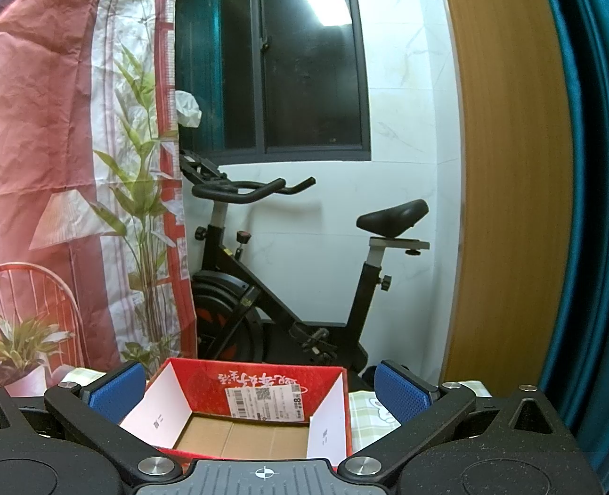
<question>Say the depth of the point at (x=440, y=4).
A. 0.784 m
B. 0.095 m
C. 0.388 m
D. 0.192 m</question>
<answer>A</answer>
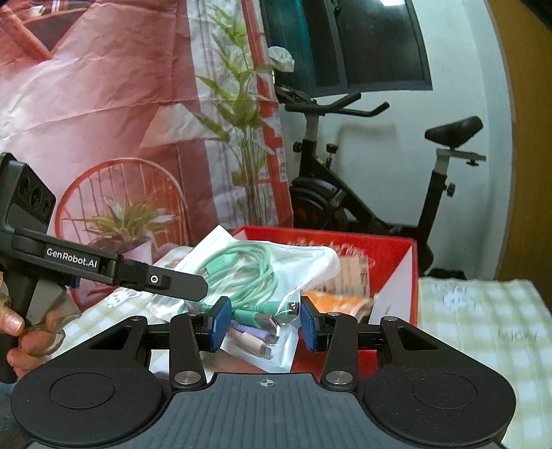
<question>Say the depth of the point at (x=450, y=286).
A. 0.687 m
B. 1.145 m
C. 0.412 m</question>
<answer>C</answer>
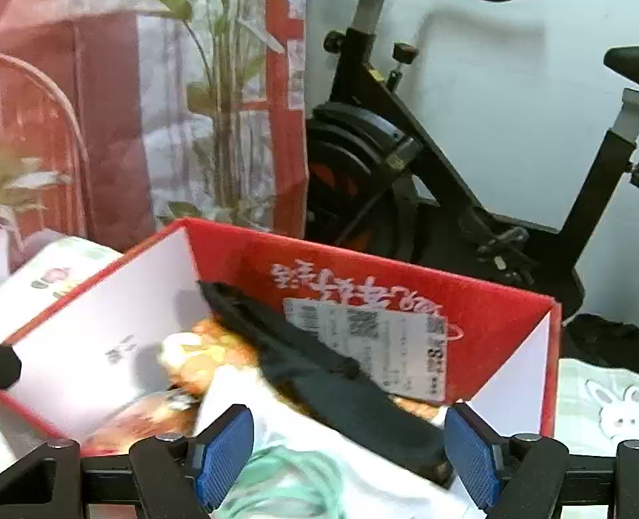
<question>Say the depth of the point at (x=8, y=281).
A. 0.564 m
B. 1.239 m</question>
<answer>A</answer>
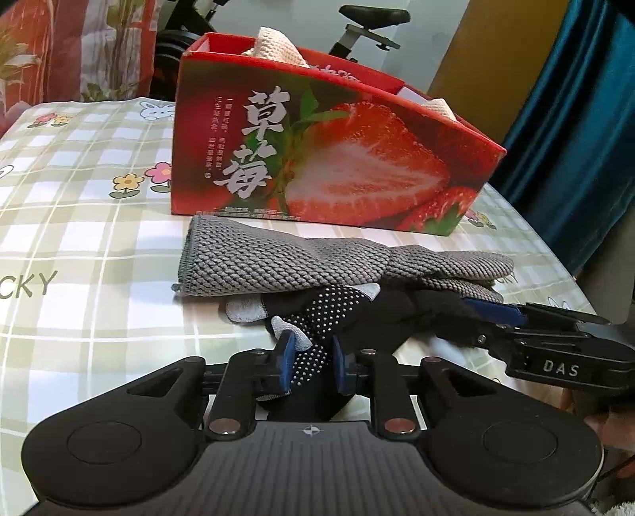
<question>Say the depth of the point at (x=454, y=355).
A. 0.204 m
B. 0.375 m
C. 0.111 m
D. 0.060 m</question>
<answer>A</answer>
